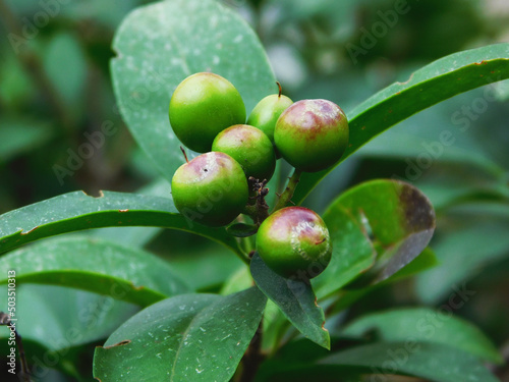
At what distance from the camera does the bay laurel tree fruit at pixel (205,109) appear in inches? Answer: 5.3 inches.
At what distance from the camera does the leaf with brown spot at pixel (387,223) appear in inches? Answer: 6.4 inches.
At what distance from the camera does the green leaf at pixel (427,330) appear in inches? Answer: 7.8 inches.
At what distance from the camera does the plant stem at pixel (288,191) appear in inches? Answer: 5.4 inches.
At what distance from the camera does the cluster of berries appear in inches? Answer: 5.2 inches.
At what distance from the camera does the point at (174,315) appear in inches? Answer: 5.6 inches.
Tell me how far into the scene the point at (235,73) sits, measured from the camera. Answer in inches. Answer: 6.8 inches.
